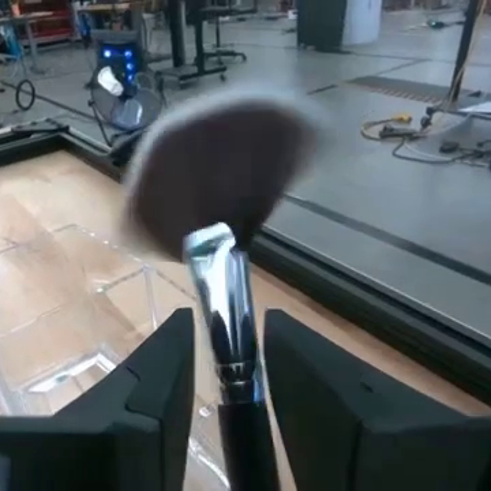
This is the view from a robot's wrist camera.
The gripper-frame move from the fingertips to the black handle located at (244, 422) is 0.2 cm to the right, 1.3 cm down and 2.0 cm back.
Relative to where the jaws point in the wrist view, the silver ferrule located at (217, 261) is 1.7 cm up.
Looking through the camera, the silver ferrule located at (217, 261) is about 10.2 cm away.
